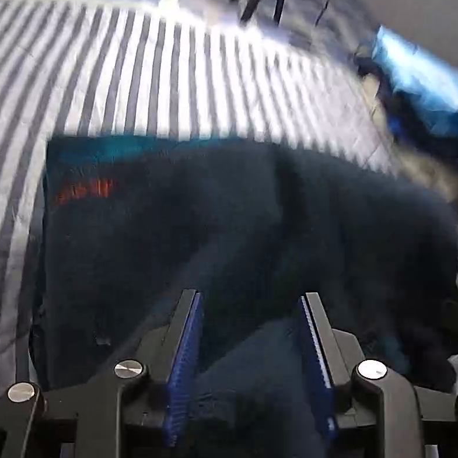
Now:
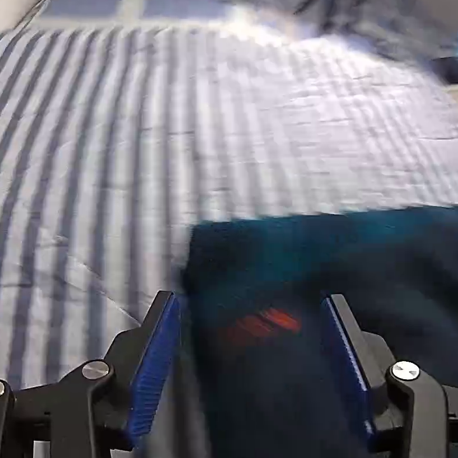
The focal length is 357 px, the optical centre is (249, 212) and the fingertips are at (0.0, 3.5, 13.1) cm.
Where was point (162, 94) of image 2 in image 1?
[77, 58]
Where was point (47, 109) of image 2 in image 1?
out of view
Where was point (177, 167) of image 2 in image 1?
[70, 111]
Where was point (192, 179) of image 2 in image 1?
[81, 121]
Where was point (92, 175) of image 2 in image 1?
[9, 110]
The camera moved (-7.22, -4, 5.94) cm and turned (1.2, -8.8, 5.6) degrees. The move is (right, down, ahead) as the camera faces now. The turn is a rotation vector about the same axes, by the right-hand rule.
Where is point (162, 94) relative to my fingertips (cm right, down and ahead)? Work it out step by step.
Same point in image 1: (77, 58)
Lens distortion: too large to triangulate
Depth by eye ≈ 30.3 cm
Right of the camera ≈ -7.8 cm
Down from the camera ≈ -10.6 cm
From the fingertips = (right, down, depth) − fingertips = (-7.8, -10.6, 30.3) − (0.0, 3.5, 13.1) = (-7.8, -14.1, 17.2) cm
Would closing now pinch that exact spot? no
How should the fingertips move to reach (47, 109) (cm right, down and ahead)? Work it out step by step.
Same point in image 1: out of view, so can't triangulate
Depth by eye ≈ 26.2 cm
Right of the camera ≈ -17.3 cm
Down from the camera ≈ -8.8 cm
From the fingertips = (right, down, depth) − fingertips = (-17.3, -8.8, 26.2) − (0.0, 3.5, 13.1) = (-17.3, -12.3, 13.1) cm
Would closing now pinch that exact spot? no
